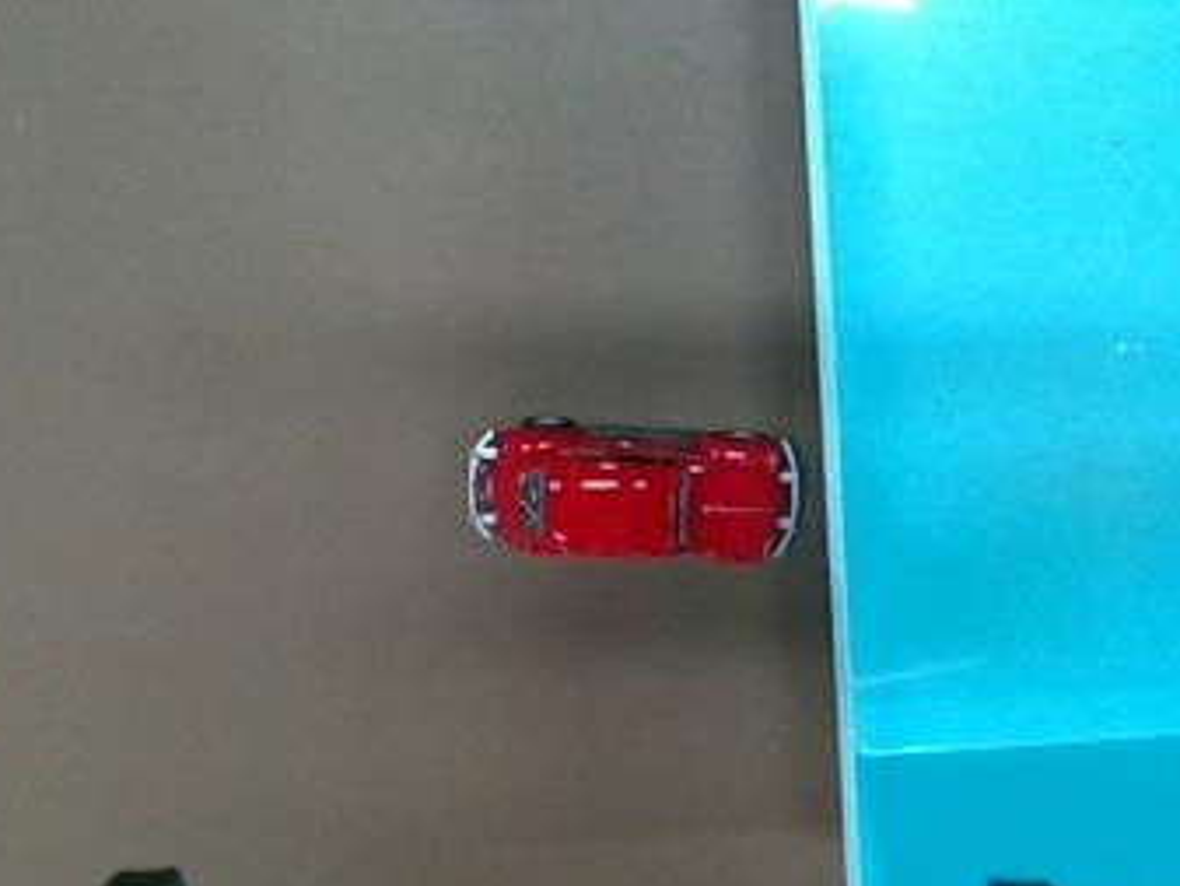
the toy long side: 11.6 cm.
the toy grasp width: 4.5 cm.
distance from camera to the toy: 45.7 cm.
